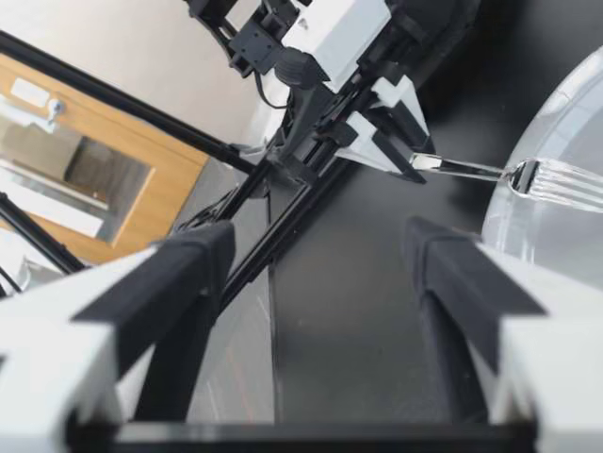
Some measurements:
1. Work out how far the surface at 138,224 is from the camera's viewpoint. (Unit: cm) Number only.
428.6
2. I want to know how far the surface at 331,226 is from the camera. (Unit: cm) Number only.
63.8
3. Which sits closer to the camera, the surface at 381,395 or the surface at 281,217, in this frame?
surface at 381,395
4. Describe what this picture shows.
A black and white robot arm's gripper reaches toward the handle of a metal fork resting on a round, pale plate on a dark table, with another gripper's blurry jaws in the foreground and a wood-framed door behind.
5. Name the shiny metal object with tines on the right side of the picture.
A metal fork
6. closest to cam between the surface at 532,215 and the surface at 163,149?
surface at 532,215
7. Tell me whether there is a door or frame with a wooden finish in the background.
Yes, there is a wood-coloured frame with a glass panel in the background.
